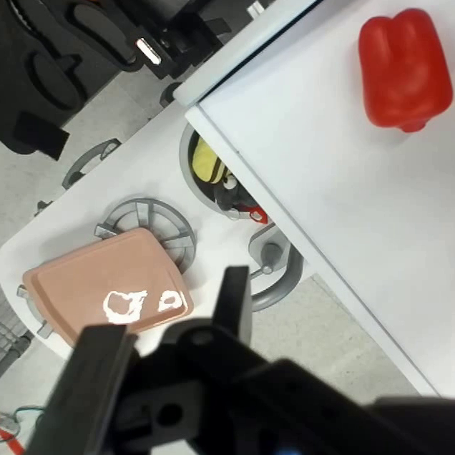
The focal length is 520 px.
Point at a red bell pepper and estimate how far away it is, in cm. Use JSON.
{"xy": [408, 94], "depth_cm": 22.4}
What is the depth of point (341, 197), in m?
0.282
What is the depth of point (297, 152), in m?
0.274
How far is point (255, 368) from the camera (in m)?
0.099
